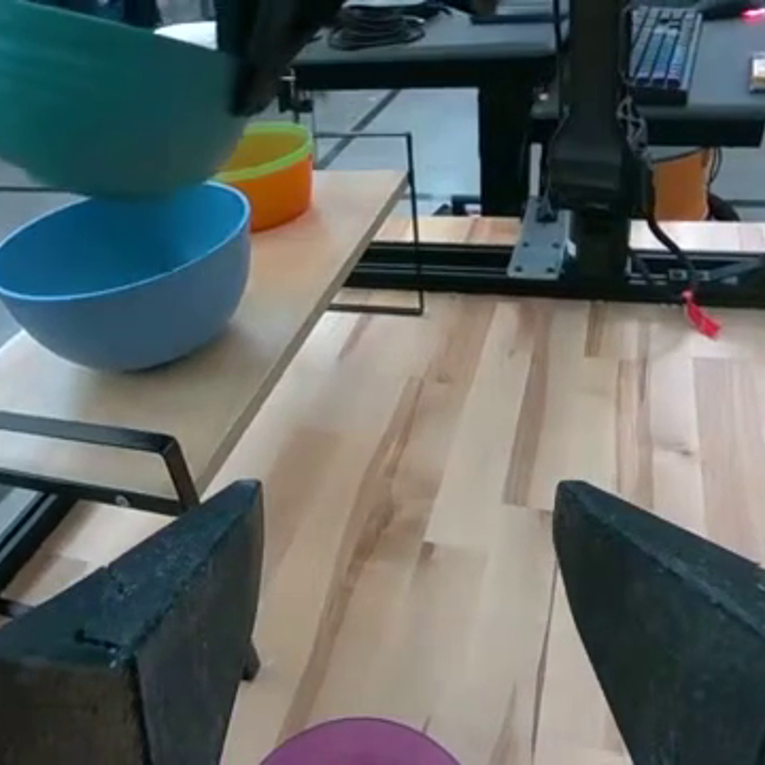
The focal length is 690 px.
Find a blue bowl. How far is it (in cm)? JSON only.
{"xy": [156, 245], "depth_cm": 45.6}
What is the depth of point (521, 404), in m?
0.558
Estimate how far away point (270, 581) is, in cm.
45.3
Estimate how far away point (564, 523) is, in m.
0.103
